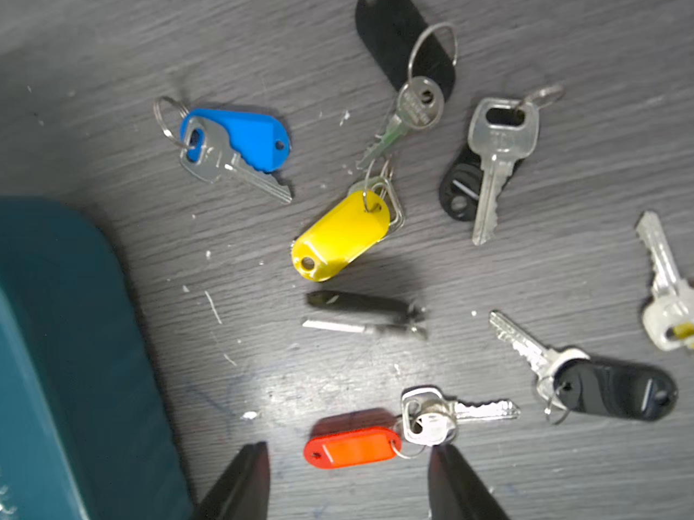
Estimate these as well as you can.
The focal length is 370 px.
- the blue-tagged key at pixel [241, 138] left/right of gripper: Left.
- the blue-tagged key at pixel [241, 138] along-axis distance ahead of gripper: 3.9 inches.
- fingertip approach offset of the red-tagged key at pixel [353, 446]: 2.2 inches.
